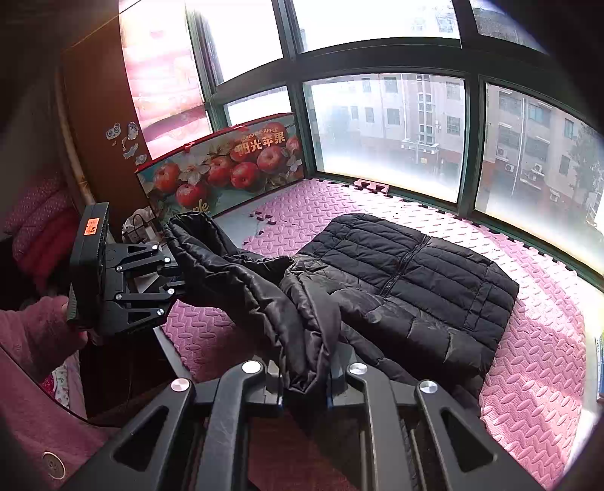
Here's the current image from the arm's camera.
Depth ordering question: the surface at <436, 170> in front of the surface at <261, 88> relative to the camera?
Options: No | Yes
Yes
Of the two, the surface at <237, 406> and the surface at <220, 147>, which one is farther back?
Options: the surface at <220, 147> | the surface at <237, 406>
the surface at <220, 147>
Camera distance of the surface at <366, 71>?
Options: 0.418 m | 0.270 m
0.418 m
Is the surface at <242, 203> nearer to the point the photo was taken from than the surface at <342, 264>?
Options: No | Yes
No
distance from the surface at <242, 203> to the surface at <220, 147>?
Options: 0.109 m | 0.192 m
0.192 m
